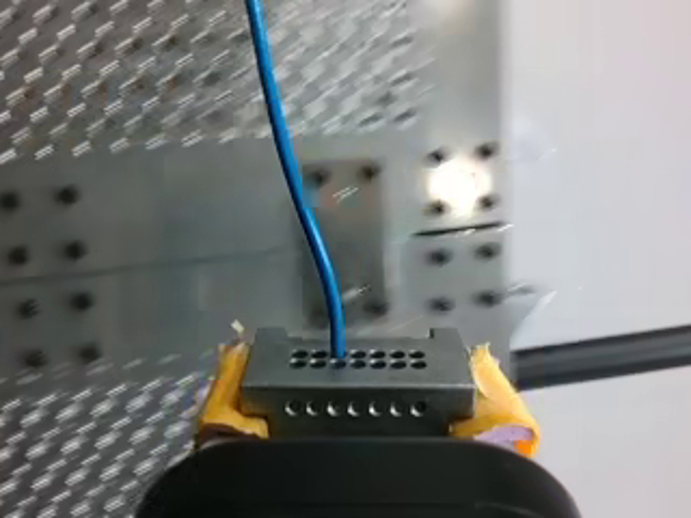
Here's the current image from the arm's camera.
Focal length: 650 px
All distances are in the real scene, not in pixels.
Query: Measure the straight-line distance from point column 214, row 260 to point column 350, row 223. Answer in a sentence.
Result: Point column 350, row 223 lies at a distance from point column 214, row 260 of about 8 centimeters.
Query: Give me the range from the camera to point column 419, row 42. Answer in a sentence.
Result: Measured from the camera, point column 419, row 42 is 38 centimeters away.
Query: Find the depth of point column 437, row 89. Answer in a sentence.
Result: Point column 437, row 89 has a depth from the camera of 38 centimeters.
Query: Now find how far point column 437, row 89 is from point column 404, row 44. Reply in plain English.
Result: Straight-line distance, point column 404, row 44 to point column 437, row 89: 3 centimeters.
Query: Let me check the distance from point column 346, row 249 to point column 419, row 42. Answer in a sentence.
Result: The actual distance between point column 346, row 249 and point column 419, row 42 is close to 13 centimeters.
